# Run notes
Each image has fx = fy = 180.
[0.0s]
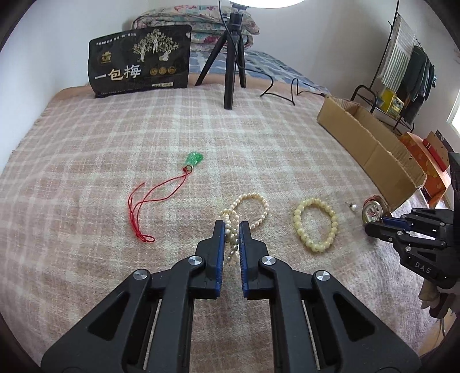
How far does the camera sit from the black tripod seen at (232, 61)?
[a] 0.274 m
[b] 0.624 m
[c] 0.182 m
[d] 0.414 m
a

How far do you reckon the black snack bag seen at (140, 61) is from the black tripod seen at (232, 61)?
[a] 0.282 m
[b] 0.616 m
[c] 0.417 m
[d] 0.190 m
d

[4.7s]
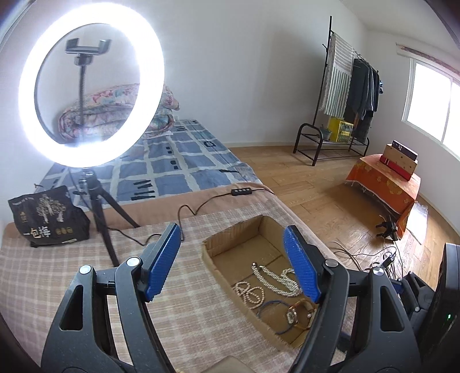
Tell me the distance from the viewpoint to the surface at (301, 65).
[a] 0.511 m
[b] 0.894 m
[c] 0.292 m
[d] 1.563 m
d

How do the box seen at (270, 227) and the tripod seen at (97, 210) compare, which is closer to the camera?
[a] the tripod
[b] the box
a

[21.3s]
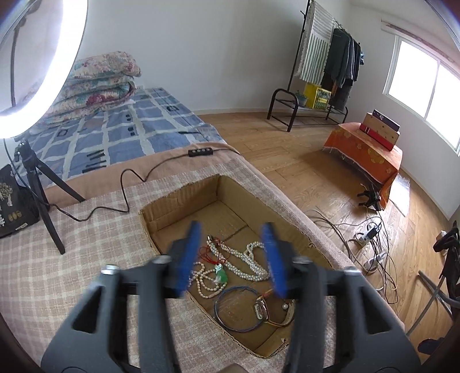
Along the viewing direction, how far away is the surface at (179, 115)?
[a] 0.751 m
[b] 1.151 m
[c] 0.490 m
a

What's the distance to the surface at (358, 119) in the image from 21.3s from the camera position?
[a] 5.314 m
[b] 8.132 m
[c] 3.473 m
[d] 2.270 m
d

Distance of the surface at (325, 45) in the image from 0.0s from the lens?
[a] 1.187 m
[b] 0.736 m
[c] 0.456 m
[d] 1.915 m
a

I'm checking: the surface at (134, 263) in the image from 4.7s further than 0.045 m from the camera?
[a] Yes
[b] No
a

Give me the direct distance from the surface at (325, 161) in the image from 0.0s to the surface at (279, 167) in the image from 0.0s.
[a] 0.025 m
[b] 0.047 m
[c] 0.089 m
c

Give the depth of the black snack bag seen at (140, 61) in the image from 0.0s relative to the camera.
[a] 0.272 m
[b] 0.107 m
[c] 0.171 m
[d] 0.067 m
a

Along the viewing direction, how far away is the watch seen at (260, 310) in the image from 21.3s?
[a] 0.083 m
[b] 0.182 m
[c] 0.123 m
b

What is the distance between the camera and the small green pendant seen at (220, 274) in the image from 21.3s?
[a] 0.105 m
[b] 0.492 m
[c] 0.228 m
c

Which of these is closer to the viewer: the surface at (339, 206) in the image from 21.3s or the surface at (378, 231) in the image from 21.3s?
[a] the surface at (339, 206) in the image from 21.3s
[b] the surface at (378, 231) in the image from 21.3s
b

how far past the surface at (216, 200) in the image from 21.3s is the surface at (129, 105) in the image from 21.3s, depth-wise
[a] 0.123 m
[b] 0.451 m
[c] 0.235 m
b

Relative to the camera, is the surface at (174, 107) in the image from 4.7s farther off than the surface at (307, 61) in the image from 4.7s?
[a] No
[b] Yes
a

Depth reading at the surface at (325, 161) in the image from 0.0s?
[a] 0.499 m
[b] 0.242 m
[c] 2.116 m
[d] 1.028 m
b

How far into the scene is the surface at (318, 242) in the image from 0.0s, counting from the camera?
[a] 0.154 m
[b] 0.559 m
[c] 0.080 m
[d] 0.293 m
a

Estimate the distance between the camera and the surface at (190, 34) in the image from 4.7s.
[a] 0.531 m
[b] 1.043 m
b

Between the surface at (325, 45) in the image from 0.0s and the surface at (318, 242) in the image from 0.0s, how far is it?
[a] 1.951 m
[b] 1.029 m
a

